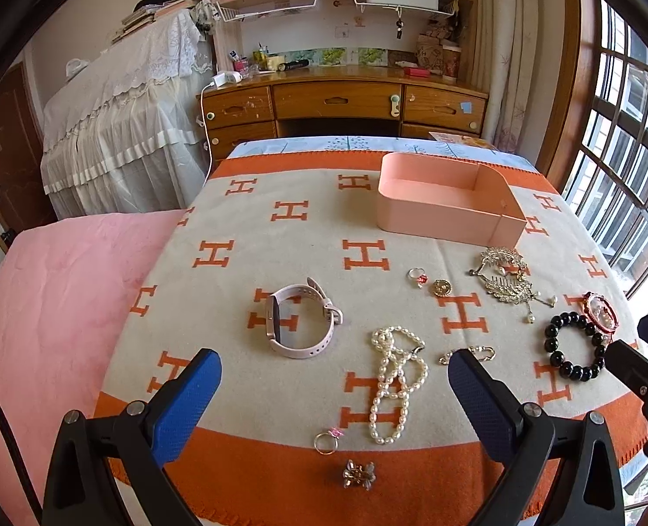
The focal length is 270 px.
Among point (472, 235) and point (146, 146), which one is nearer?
point (472, 235)

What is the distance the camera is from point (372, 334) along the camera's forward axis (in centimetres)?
21.5

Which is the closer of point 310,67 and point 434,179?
point 434,179

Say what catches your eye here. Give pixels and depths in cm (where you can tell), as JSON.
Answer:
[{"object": "wooden desk", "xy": [343, 101], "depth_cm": 88.7}, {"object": "pearl necklace", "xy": [395, 380]}, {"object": "pink tray", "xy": [438, 223], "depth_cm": 27.5}, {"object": "black bead bracelet", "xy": [573, 346]}, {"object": "pink watch", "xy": [300, 318], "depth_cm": 23.4}, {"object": "pink cloth", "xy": [58, 294]}]

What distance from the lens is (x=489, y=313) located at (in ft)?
0.718

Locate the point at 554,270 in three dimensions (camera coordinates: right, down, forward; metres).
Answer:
(0.288, 0.006, 0.244)

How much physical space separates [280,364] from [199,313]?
0.102 meters

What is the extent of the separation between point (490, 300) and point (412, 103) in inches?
35.48

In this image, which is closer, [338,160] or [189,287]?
[189,287]

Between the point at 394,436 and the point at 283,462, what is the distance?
3.21 inches

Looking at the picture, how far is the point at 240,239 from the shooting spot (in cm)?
31.1

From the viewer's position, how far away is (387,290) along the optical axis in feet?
0.811

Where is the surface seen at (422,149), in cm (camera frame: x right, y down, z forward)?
(19.2, -22.6, 47.0)

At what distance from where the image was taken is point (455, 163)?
0.335m

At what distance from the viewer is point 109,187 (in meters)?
1.096

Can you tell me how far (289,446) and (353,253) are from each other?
195mm

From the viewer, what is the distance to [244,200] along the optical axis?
0.370m

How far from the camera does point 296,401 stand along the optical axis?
0.600 feet
